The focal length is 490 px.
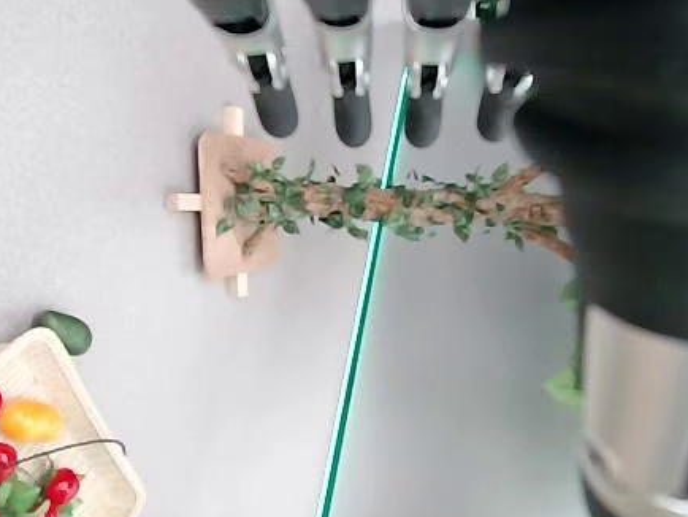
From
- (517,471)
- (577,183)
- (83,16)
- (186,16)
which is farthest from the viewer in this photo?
(517,471)

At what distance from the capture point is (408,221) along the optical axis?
56.3 cm

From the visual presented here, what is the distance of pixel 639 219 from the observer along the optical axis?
2.19 inches

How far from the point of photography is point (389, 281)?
108.5cm

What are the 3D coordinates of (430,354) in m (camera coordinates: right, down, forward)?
(0.177, 0.196, 0.984)

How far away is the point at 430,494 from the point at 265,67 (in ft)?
2.907

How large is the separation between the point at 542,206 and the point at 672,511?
0.487m

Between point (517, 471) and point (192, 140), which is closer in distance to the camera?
point (192, 140)

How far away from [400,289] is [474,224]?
530mm

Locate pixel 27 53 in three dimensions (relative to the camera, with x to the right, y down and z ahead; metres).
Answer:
(-0.209, -0.137, 0.366)

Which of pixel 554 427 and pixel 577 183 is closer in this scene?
pixel 577 183

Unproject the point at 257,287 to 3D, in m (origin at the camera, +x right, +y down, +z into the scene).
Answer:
(-0.114, 0.041, 0.680)

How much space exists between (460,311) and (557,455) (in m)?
0.326

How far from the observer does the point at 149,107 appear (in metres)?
0.479

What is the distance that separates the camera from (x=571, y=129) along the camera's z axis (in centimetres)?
5.8

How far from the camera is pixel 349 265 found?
1037mm

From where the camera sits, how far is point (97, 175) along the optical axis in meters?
0.424

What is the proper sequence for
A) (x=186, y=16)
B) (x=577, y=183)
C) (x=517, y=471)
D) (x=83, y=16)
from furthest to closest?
(x=517, y=471) → (x=186, y=16) → (x=83, y=16) → (x=577, y=183)

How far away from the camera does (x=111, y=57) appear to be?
1.433 ft

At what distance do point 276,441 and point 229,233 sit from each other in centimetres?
35.8

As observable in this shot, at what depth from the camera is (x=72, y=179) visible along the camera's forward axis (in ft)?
1.318

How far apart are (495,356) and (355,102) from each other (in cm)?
84.9
